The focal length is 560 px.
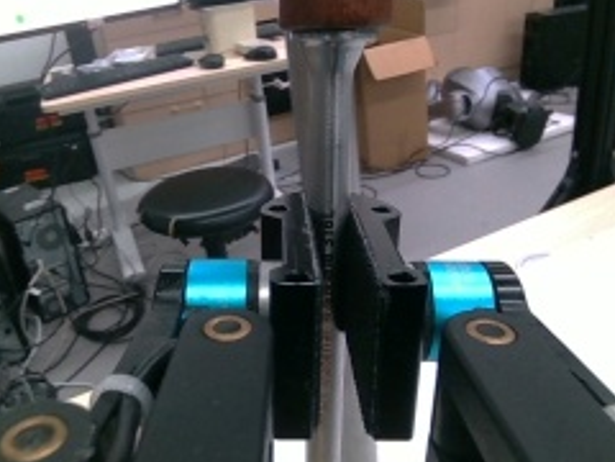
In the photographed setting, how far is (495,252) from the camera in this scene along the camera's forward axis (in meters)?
0.588

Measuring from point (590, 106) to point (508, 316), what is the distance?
153.3 centimetres

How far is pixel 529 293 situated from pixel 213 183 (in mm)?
948

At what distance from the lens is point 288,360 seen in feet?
0.272

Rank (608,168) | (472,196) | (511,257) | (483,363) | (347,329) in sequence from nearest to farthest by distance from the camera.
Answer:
(483,363) → (347,329) → (511,257) → (608,168) → (472,196)

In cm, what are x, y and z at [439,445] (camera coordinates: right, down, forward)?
(1.8, 2.9, 7.7)

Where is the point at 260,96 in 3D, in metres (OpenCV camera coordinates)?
(-0.175, -0.487, 1.995)

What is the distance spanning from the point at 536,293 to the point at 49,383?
130.5 cm

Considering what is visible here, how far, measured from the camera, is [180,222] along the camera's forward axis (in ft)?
3.905

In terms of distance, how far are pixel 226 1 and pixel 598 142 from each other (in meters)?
1.108

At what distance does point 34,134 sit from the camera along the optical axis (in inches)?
98.26

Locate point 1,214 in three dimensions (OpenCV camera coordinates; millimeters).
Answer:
(-869, -47, 1517)

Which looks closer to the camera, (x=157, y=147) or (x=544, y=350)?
(x=544, y=350)

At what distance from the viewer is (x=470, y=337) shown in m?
0.071

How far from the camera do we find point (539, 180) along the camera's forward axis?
7.221 ft

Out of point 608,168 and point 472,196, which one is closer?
point 608,168

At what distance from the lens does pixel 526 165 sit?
2.340 meters

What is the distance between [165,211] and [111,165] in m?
0.792

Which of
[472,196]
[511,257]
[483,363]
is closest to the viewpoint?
[483,363]

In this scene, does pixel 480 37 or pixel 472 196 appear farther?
pixel 480 37

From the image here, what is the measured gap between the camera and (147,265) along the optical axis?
1.893 m

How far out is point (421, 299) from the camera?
80 millimetres

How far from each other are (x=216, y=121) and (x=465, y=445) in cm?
200.5
